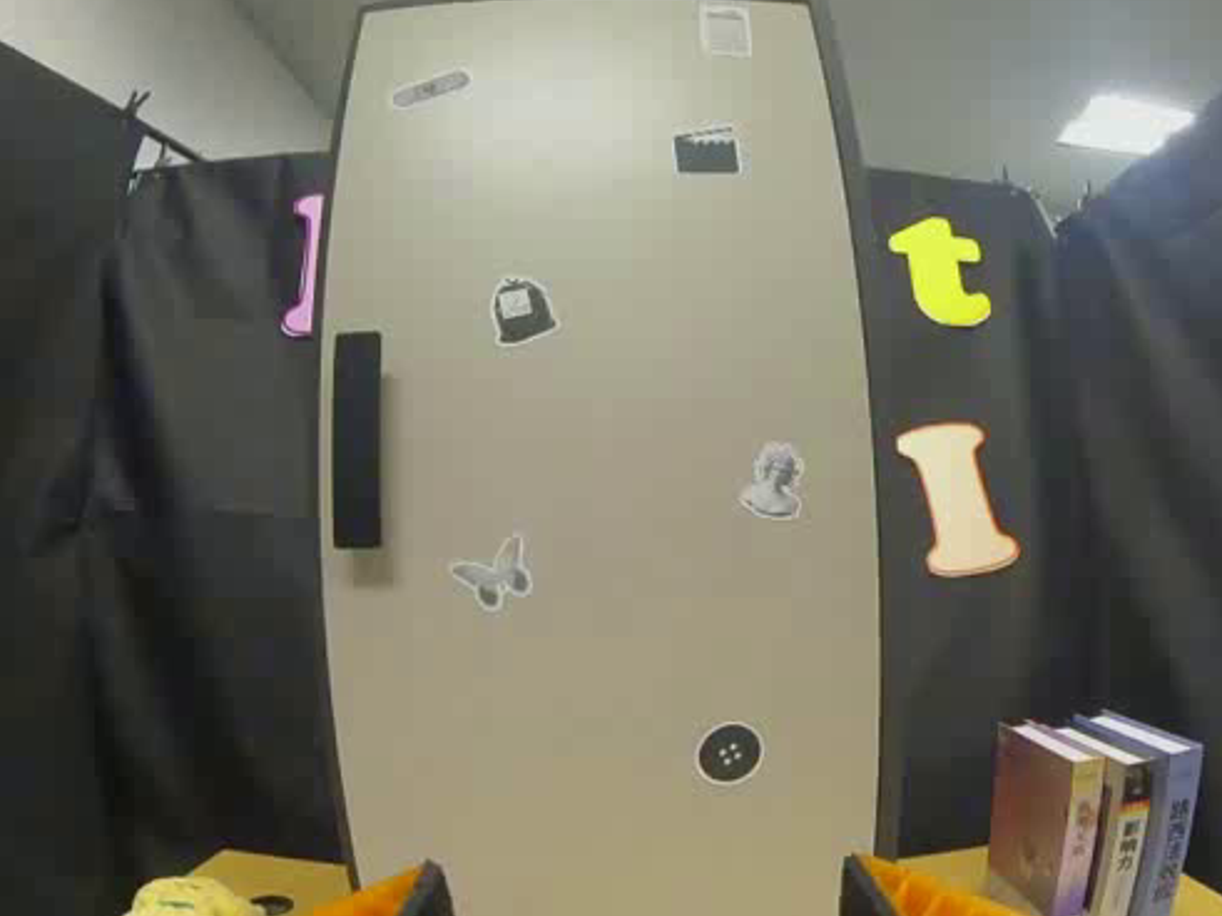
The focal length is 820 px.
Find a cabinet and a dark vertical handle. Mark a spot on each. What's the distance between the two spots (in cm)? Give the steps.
Cabinet: at (606, 471), depth ≈ 50.3 cm
Dark vertical handle: at (359, 439), depth ≈ 48.9 cm
Offset in the image plane ≈ 15.8 cm
Depth offset = 50.3 − 48.9 = 1.4 cm
Total distance = √(offset in the image plane² + depth offset²) = √(15.8² + 1.4²) = 15.9 cm
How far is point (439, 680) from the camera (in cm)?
50.3
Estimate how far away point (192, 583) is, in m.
1.19
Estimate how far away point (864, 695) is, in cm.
50.4
